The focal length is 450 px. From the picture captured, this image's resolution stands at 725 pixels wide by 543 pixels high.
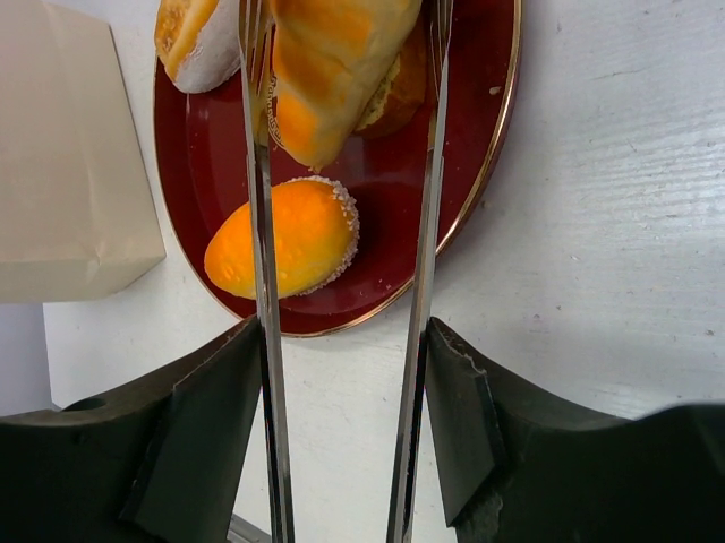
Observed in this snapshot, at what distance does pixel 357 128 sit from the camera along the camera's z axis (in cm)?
22.7

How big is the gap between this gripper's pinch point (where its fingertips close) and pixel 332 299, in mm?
127

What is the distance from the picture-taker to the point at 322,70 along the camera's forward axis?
0.636ft

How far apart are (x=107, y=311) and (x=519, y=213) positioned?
1.642 feet

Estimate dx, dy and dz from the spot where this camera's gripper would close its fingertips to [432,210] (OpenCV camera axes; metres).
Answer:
(0.030, -0.039, 0.001)

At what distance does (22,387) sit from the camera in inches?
27.80

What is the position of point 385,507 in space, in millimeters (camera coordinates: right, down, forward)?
(14, 140, 269)

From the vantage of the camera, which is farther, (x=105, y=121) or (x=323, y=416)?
(x=105, y=121)

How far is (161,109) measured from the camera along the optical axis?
1.169 feet

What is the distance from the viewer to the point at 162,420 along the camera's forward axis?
0.073 metres

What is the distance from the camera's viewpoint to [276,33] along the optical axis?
186 millimetres

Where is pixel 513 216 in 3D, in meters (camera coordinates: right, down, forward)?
(0.069, -0.028, 0.204)

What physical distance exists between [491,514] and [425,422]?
0.576ft

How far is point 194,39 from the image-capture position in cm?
28.6

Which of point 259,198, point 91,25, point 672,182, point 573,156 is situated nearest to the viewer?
point 259,198

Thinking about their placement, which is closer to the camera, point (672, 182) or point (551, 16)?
point (672, 182)

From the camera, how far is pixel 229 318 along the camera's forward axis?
14.14 inches

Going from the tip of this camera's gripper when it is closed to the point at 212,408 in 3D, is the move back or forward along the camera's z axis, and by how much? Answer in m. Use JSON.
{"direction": "back", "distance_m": 0.053}

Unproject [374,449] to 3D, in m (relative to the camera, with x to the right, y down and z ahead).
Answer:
(0.007, 0.105, 0.271)

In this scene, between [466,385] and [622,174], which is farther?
[622,174]

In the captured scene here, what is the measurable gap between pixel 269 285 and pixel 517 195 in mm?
126

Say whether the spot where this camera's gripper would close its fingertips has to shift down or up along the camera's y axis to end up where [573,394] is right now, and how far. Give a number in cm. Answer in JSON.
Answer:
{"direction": "down", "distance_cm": 3.4}

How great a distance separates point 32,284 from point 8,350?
1.445 feet

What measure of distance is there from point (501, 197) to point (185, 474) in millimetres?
175

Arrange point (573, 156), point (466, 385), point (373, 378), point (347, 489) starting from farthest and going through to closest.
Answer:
point (347, 489) → point (373, 378) → point (573, 156) → point (466, 385)

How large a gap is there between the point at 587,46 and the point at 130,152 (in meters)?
0.395

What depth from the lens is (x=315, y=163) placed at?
229mm
